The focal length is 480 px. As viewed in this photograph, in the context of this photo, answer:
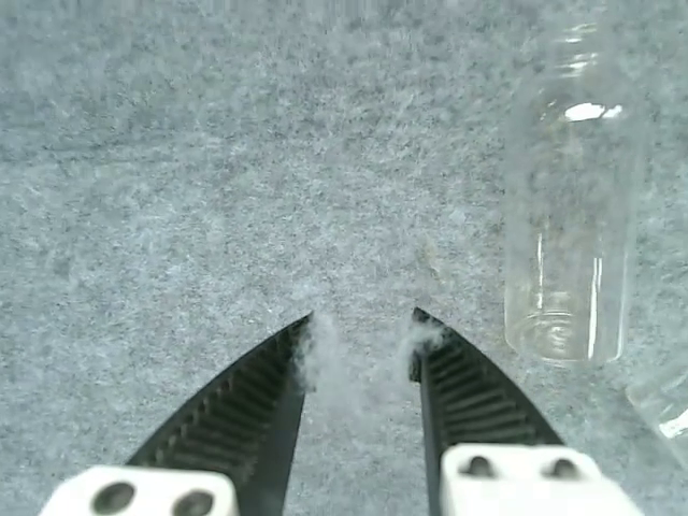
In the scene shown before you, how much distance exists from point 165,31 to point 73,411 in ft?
0.56

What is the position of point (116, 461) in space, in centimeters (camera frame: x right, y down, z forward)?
(-10.9, 9.9, 23.4)

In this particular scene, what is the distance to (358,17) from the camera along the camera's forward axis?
163 mm

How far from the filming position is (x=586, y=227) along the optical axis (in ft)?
0.61

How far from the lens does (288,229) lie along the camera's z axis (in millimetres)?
191

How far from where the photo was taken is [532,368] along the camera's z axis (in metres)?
0.21

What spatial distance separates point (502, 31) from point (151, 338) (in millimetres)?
182

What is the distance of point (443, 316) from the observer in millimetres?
202

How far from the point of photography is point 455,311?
0.659 feet

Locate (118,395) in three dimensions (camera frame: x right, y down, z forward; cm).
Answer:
(-10.2, 6.3, 22.1)

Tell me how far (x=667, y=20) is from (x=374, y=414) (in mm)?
186

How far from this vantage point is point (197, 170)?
18.4cm

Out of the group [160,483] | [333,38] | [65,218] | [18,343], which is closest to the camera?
[160,483]

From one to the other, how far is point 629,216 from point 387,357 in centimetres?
11.0

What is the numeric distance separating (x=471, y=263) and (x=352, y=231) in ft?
0.16

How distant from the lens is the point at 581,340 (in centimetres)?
20.3

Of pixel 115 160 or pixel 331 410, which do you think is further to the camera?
pixel 331 410

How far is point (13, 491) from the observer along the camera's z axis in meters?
0.24

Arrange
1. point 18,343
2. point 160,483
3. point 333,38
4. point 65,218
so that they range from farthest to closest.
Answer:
point 18,343 → point 65,218 → point 333,38 → point 160,483

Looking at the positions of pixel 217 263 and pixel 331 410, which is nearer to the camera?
pixel 217 263

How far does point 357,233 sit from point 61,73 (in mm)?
121

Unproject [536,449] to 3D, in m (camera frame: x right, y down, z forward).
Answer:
(0.032, 0.032, 0.081)
